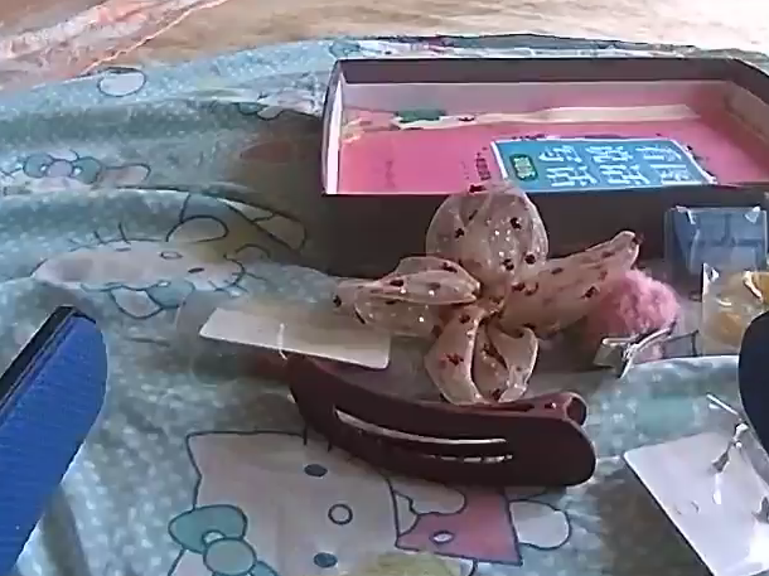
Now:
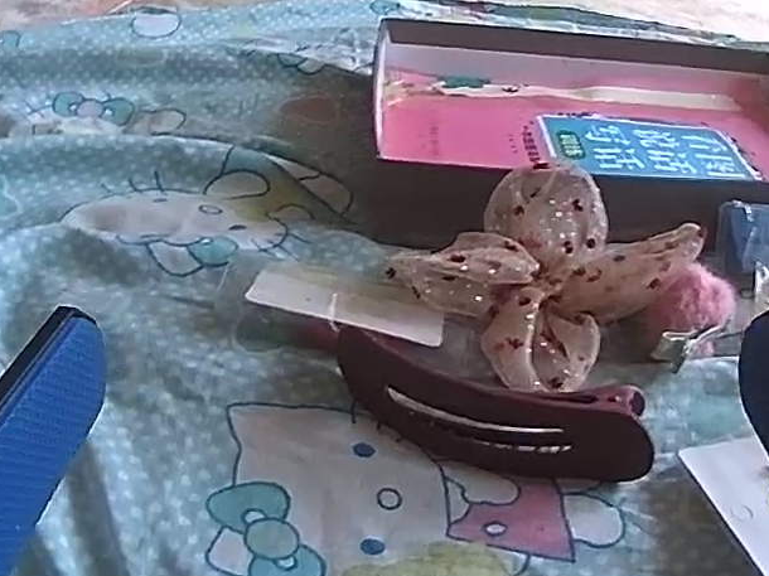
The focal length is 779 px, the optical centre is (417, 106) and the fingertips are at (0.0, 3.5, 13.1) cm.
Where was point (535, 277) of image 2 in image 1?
[477, 296]
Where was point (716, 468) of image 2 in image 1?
[662, 467]
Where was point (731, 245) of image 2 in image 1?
[677, 249]
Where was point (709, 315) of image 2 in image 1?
[650, 319]
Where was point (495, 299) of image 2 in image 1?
[439, 319]
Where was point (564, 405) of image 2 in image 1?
[502, 414]
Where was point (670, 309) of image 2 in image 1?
[608, 316]
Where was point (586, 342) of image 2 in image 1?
[525, 353]
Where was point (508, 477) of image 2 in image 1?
[455, 487]
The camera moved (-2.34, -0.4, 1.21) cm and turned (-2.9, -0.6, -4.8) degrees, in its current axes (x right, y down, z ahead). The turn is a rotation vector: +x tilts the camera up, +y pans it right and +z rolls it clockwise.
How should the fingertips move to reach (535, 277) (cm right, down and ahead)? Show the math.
Match in image 1: (477, 296)
Lens distortion: small
Without the rotation = (477, 296) rotated by (2.9, 0.6, 4.8) degrees = (470, 259)
Shift in x = 470 - 535 = -65 px
Pixels from centre = 470 - 417 = 53 px
Depth = (focal length · move right - pixels from centre · move ahead) / shift = (779 · (-2.34) - 53 · 1.21) / (-65) = (-1822.86 - 64.13) / (-65) = -1886.99 / (-65) = 29.0 cm
Right of the camera ≈ 4.5 cm
Down from the camera ≈ 6.5 cm
Offset = (right, down, depth) - fingertips = (4.5, 6.5, 29.0) - (0.0, 3.5, 13.1) = (4.5, 3.0, 15.9) cm
Is that point where the fingertips would close? no
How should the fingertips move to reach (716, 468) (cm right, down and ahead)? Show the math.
Match in image 1: (662, 467)
Lens distortion: too large to triangulate
Depth ≈ 21.2 cm
Right of the camera ≈ 9.4 cm
Down from the camera ≈ 11.3 cm
Offset = (right, down, depth) - fingertips = (9.4, 11.3, 21.2) - (0.0, 3.5, 13.1) = (9.4, 7.8, 8.1) cm
Is that point where the fingertips would close? no
